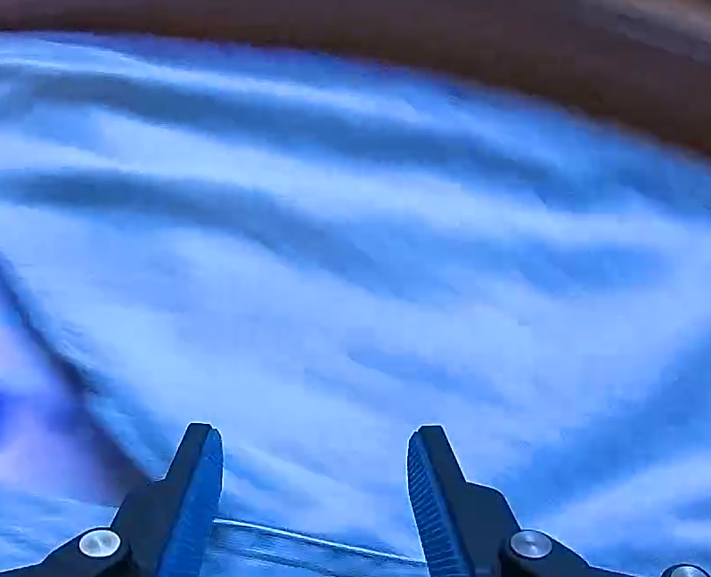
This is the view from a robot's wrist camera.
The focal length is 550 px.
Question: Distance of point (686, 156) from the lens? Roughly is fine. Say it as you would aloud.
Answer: twenty-six centimetres

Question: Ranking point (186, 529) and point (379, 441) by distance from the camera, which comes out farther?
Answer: point (379, 441)

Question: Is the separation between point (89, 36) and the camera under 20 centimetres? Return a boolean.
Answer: false

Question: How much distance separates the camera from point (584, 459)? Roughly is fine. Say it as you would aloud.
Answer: sixteen centimetres

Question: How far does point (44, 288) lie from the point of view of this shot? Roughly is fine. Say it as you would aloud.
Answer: twenty-two centimetres

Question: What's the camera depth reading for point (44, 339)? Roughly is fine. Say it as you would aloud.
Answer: twenty-one centimetres

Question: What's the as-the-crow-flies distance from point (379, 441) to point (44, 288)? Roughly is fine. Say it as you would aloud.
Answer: seventeen centimetres

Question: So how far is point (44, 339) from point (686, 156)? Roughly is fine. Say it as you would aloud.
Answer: thirty-three centimetres

